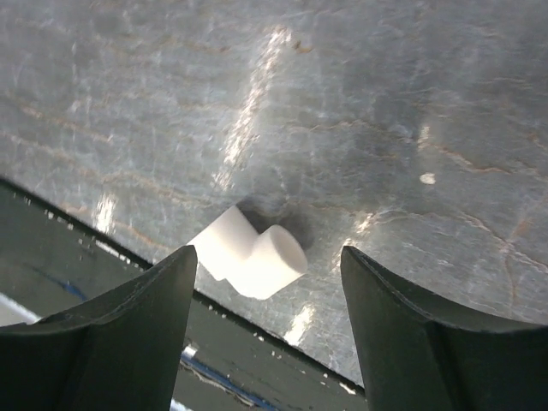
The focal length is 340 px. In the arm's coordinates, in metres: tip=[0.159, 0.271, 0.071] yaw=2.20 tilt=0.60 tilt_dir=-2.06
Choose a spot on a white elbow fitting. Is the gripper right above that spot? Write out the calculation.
White elbow fitting: at (247, 253)
Spot straight below the gripper: (297, 209)
Gap right in the picture ≈ -0.021 m
Gap up in the picture ≈ -0.019 m
Picture right, in the arm's axes = (cos(yaw), sin(yaw)) = (cos(2.20), sin(2.20)) = (-0.589, 0.808)
Picture up, in the arm's axes = (-sin(yaw), cos(yaw)) = (-0.808, -0.589)
Move = gap right * picture right + gap up * picture up = -0.021 * (-0.589, 0.808) + (-0.019) * (-0.808, -0.589) = (0.028, -0.006) m
Goal = tip + move = (0.159, 0.271) + (0.028, -0.006) = (0.187, 0.265) m
Distance to move = sqrt(0.028^2 + (-0.006)^2) = 0.029 m
Lined up (within 0.02 m)? 0.029 >= 0.02, so no
